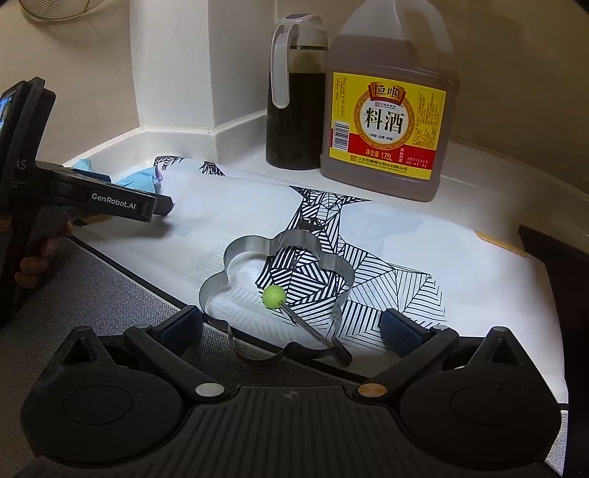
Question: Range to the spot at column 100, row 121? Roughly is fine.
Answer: 11 inches

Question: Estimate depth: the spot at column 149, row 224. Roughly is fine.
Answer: 9 inches

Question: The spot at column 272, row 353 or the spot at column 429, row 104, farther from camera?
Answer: The spot at column 429, row 104

